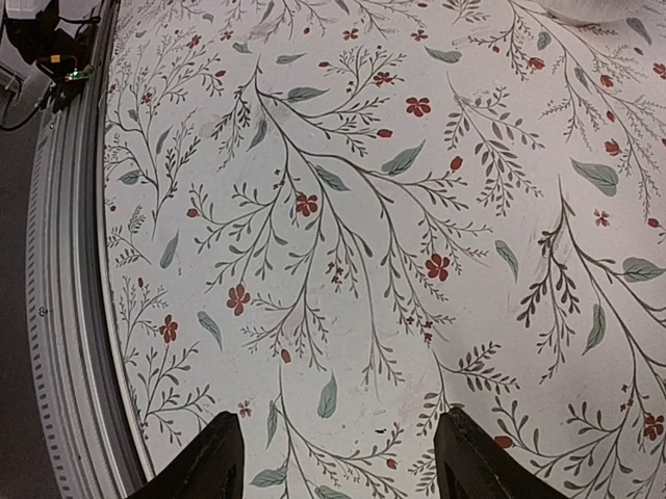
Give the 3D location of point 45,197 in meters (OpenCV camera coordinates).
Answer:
(-0.357, -0.062, 0.334)

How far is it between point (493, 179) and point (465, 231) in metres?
0.036

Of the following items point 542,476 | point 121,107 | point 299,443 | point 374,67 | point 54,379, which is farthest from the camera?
point 121,107

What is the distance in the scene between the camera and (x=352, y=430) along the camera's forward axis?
17.6 cm

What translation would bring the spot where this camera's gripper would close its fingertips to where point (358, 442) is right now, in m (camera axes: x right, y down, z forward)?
(0.012, 0.054, 0.080)

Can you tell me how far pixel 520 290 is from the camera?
0.168m

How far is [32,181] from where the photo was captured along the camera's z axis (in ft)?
1.182

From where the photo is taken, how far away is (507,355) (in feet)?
0.532

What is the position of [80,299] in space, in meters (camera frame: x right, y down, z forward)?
(-0.235, 0.049, 0.268)

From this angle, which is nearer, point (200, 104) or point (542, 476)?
point (542, 476)

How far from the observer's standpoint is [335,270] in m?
0.202

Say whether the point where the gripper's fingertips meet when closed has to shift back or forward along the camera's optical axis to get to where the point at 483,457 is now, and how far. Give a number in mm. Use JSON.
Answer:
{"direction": "back", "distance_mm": 29}

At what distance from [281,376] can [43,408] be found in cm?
29.7

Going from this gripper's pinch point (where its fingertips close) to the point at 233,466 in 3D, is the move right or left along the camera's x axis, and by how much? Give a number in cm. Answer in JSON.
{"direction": "left", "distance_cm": 3.0}

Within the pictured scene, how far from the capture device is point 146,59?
332mm

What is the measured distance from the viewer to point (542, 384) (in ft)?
0.500

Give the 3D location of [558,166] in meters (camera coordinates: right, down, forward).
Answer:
(0.130, -0.047, 0.175)

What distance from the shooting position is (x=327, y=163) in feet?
0.724

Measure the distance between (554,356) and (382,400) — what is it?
0.094m

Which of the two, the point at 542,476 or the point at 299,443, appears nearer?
the point at 542,476

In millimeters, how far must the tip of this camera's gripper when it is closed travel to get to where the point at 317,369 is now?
99

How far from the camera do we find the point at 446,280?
18.2 centimetres

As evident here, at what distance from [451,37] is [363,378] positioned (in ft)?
0.773

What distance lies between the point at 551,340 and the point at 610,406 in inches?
2.14

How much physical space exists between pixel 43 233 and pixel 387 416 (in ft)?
1.338

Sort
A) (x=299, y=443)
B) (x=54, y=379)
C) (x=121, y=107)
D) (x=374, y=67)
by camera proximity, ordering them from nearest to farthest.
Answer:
(x=299, y=443) → (x=374, y=67) → (x=54, y=379) → (x=121, y=107)

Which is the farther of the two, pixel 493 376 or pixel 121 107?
pixel 121 107
